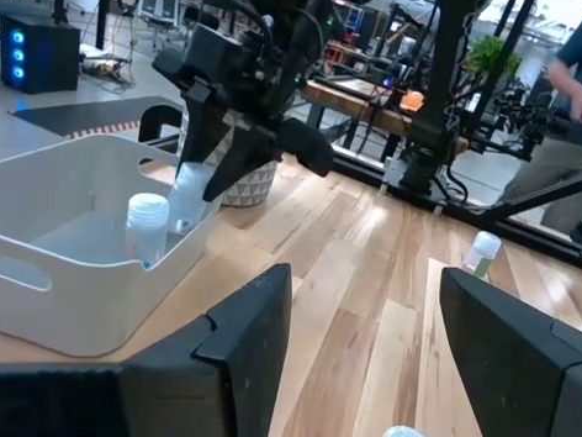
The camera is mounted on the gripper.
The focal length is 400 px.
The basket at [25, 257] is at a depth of 0.23 m.
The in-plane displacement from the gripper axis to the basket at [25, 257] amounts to 0.19 m left and 0.04 m down.
